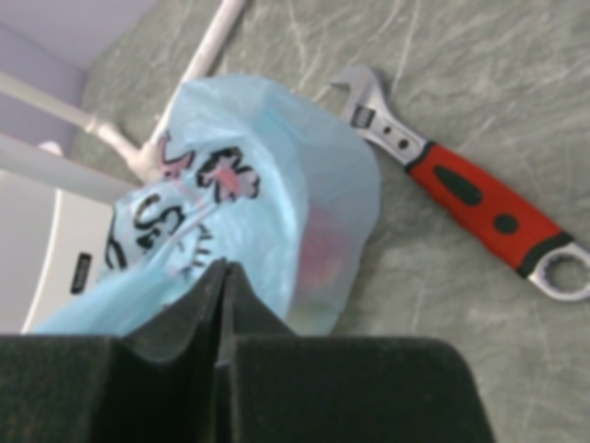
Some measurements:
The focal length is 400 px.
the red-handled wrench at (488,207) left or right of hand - right
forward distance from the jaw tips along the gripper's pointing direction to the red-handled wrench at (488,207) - 8.6 centimeters
